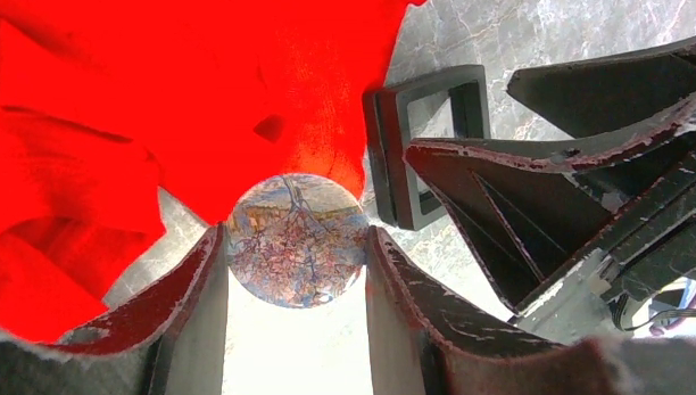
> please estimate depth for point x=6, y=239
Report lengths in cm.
About 14.0 cm
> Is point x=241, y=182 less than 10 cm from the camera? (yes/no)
No
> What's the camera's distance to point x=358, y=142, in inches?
About 9.5 in
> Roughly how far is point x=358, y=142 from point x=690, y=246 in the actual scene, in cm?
About 13.6 cm
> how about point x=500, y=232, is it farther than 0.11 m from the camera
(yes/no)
Yes
